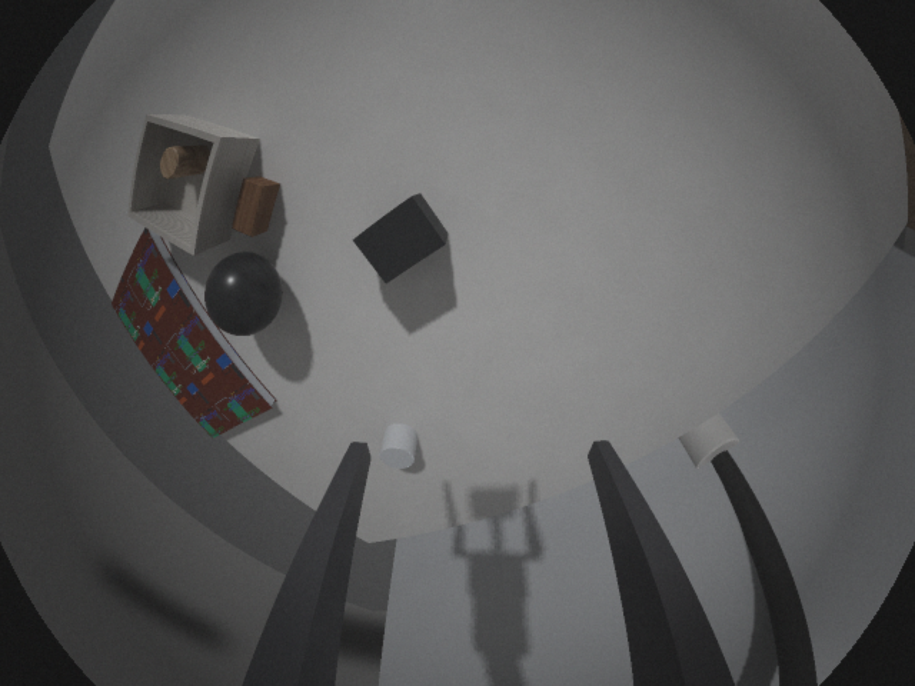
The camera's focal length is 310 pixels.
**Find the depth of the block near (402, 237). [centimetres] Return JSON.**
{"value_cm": 17.8}

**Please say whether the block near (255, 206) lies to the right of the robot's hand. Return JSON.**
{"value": false}

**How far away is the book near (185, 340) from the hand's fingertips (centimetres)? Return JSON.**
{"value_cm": 34.0}

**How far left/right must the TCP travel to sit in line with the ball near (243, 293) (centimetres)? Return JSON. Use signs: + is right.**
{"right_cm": -15.8}

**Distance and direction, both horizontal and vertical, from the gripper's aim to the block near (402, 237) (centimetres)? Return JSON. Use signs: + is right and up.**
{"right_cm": -4.4, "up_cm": 6.0}

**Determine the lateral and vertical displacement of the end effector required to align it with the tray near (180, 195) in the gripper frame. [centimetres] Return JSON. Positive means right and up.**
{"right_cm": -26.7, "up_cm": 12.0}

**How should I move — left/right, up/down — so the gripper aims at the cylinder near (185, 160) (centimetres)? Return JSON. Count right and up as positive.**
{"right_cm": -21.9, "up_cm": 14.3}

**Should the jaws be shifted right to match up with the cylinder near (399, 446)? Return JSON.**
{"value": false}

